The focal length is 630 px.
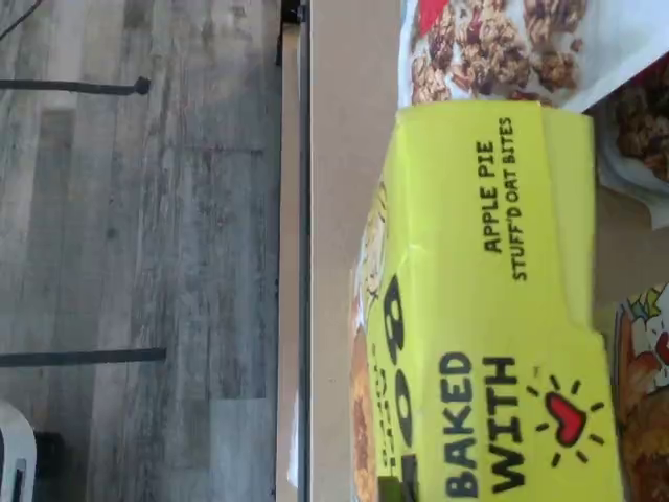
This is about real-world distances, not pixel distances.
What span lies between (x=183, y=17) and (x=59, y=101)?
0.273m

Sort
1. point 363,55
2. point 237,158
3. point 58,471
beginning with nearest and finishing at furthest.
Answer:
point 363,55, point 58,471, point 237,158

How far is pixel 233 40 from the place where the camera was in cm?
116.7

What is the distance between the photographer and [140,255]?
1.025 meters

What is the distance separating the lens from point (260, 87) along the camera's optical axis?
114.5 centimetres

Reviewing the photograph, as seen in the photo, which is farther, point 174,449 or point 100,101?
point 100,101

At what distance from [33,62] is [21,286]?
0.406 m

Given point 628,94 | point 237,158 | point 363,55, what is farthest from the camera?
point 237,158

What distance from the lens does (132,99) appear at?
1.106 meters

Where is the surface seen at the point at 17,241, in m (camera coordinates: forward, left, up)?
(1.009, 0.518, 0.034)

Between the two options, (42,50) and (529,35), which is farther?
(42,50)

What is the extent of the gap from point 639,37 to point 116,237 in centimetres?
95.6

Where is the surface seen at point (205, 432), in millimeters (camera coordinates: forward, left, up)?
(957, 209, -257)

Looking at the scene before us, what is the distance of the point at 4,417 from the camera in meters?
0.656

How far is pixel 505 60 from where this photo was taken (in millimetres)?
236

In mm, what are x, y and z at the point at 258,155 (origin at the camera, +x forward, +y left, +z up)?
(1105, 149, 188)

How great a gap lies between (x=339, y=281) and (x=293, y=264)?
27.02 inches

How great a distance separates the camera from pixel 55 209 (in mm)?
1032

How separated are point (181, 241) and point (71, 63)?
386mm

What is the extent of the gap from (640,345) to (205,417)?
808 millimetres

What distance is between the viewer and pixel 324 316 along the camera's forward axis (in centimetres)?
29.1

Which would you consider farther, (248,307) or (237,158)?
(237,158)

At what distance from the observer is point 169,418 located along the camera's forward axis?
0.956 m
